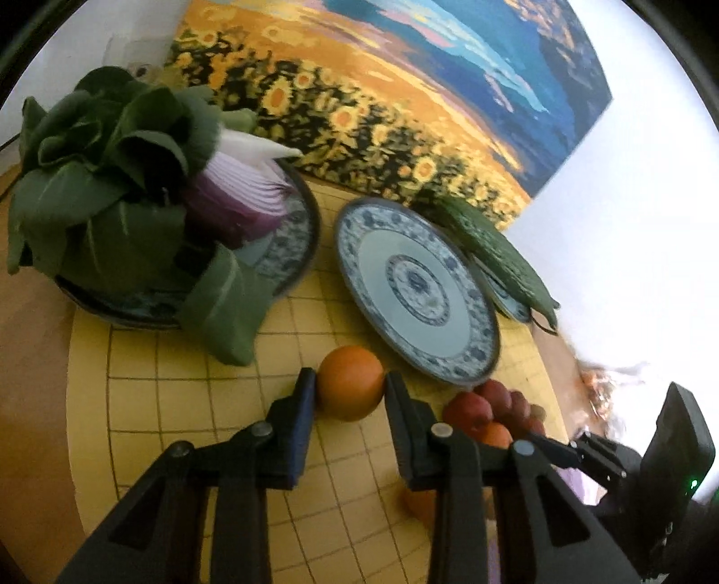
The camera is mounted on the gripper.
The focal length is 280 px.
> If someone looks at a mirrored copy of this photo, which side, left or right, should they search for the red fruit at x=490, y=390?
left
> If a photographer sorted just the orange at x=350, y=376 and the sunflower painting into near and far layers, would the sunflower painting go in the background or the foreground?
the background
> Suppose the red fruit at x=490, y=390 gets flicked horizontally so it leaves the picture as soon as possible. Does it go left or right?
right
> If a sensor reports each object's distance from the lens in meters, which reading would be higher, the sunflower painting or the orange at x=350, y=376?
the sunflower painting
